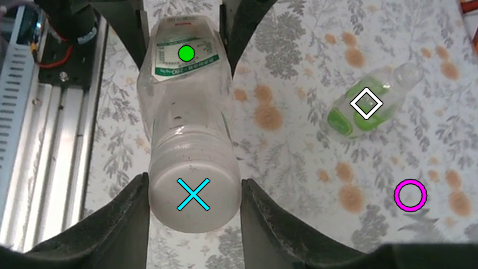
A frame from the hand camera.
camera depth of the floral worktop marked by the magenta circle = 53.6 cm.
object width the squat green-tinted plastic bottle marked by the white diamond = 6.2 cm.
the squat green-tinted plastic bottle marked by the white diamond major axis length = 14.1 cm.
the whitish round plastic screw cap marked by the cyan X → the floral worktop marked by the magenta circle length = 52.0 cm.
